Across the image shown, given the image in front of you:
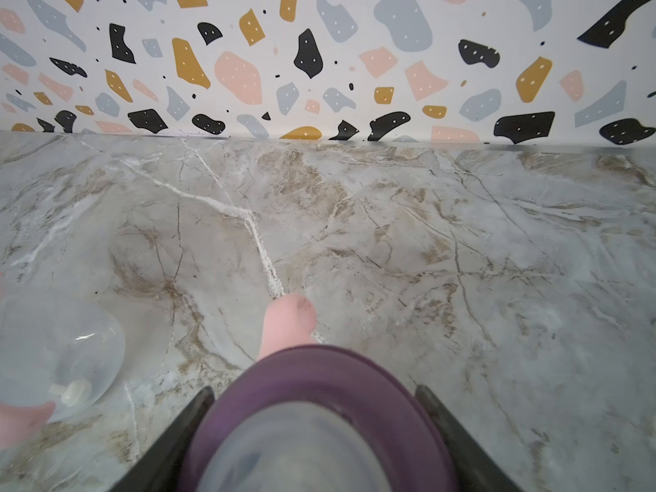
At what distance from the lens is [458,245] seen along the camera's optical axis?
10.05 inches

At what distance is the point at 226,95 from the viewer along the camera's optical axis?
0.354m

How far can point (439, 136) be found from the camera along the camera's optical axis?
0.350m

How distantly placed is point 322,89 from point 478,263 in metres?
0.248

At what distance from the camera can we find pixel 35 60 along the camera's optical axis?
350 millimetres

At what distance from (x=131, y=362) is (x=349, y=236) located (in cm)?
21.5

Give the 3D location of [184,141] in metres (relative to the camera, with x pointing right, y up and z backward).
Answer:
(-0.200, 0.136, -0.372)

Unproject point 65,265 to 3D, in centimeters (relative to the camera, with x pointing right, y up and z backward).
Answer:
(-27.7, -1.9, -27.7)

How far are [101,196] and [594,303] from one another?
506 millimetres

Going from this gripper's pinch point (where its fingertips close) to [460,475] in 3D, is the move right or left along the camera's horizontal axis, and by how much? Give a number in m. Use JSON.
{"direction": "right", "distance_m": 0.035}

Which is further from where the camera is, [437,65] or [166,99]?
[166,99]

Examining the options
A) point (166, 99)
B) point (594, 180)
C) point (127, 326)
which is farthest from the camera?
point (166, 99)

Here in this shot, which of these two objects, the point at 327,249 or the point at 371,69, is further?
the point at 371,69

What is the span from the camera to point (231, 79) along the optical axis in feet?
1.101

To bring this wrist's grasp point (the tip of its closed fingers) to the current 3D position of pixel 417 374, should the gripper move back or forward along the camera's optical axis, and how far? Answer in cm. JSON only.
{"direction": "forward", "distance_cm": 10.8}

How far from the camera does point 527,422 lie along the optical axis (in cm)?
18.5

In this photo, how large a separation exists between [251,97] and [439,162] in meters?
0.244

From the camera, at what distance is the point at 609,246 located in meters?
0.244

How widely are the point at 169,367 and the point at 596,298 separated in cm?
34.1

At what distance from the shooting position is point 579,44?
260 mm

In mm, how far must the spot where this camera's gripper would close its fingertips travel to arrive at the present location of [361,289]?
149

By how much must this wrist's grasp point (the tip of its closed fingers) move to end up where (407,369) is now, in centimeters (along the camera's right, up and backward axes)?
(6.2, -3.4, -11.0)

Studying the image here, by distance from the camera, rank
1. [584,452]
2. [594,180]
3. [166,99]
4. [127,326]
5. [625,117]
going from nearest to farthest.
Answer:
[584,452] < [127,326] < [594,180] < [625,117] < [166,99]

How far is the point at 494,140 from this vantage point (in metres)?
0.343

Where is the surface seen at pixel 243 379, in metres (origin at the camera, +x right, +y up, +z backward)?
(-0.021, -0.031, -0.067)

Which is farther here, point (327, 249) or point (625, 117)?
point (625, 117)

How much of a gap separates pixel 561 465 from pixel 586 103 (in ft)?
1.038
